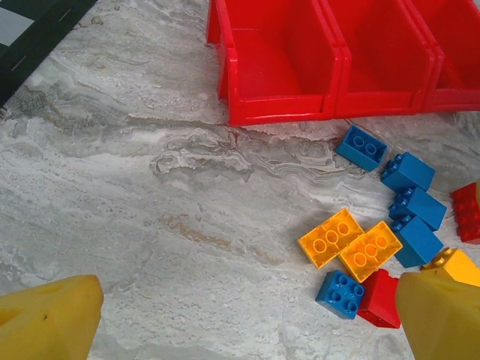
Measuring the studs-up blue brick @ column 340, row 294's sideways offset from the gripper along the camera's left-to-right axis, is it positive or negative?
positive
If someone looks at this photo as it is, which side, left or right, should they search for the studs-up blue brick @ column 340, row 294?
right
